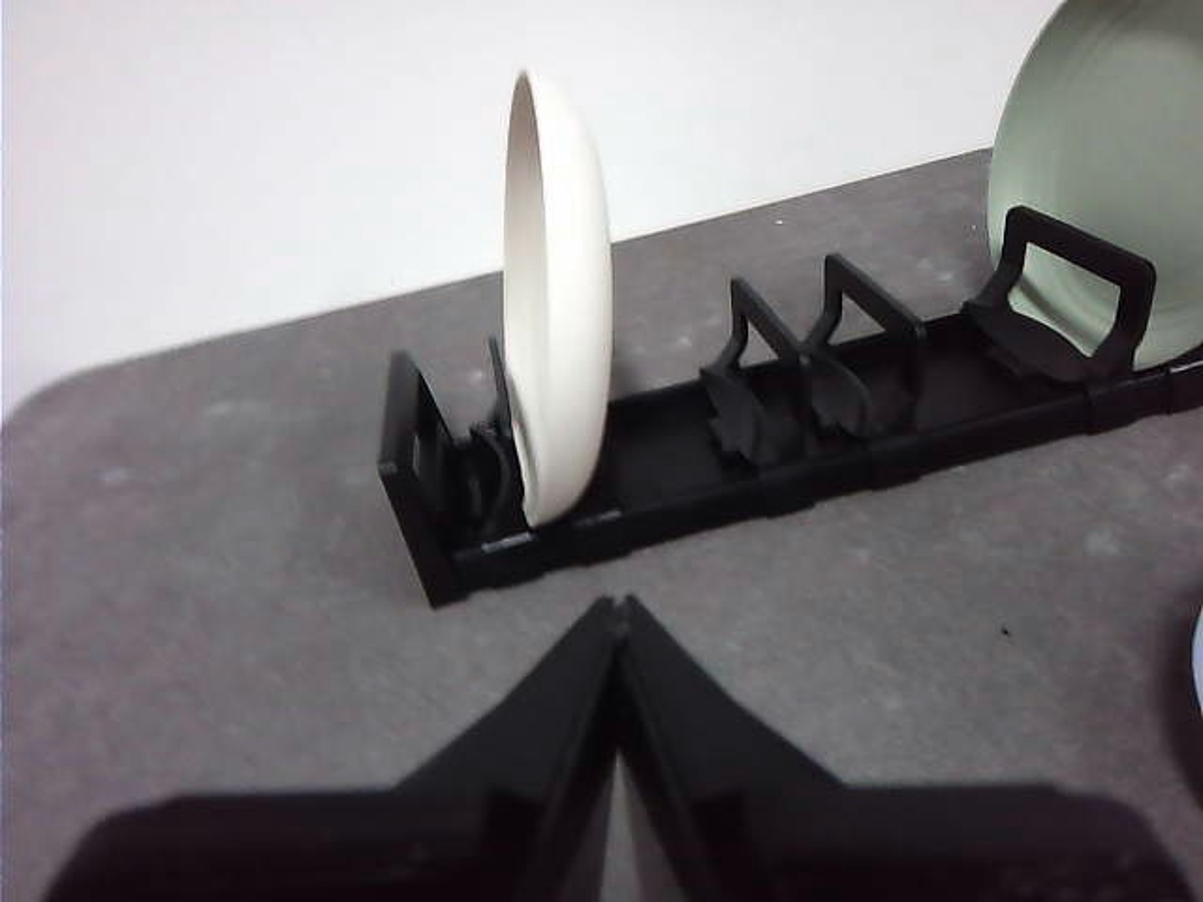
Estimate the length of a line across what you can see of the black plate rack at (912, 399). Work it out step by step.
Actual size: about 34.3 cm
Edge pixels: (386, 487), (1153, 286)
Size in the image = sqrt((1153 - 386)^2 + (487 - 286)^2) = 793 px
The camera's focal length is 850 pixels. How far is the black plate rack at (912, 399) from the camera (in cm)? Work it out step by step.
Depth = focal length * actual size / size in the image = 850 * 34.3 / 793 = 36.8 cm
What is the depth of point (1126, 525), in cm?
35.1
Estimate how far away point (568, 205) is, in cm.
28.5
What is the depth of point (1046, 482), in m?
0.383
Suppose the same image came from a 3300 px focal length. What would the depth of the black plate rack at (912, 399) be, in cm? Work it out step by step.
Depth = focal length * actual size / size in the image = 3300 * 34.3 / 793 = 142.7 cm
